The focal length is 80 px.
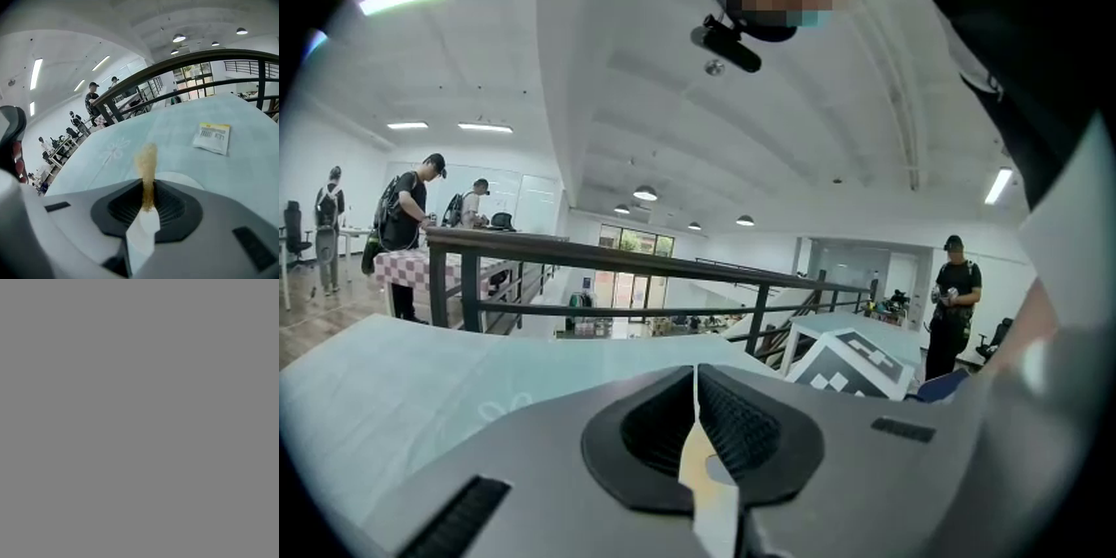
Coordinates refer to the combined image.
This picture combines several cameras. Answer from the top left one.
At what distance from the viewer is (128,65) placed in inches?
146.32

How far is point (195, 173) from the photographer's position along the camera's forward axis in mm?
142

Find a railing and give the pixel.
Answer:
(227,66)

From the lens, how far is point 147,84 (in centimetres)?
276.9

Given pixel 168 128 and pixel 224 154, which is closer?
pixel 224 154

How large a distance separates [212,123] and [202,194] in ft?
0.808

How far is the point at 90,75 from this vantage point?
400.9 centimetres

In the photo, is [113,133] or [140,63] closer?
[113,133]

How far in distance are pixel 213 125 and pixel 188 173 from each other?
174 millimetres

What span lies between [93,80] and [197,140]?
632.6 centimetres

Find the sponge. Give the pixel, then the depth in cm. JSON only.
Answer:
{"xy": [146, 164], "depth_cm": 9.6}

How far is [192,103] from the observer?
35.5 centimetres

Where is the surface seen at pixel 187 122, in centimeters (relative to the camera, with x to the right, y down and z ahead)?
(17.4, -6.4, 27.2)

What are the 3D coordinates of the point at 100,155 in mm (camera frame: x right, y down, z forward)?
(-184, 77, 386)

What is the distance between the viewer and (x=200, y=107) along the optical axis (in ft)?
0.986

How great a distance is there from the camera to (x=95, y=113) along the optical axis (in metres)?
2.177

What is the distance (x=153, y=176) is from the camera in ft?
0.298

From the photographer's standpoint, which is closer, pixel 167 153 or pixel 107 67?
pixel 167 153

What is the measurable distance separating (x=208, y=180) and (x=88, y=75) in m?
6.307
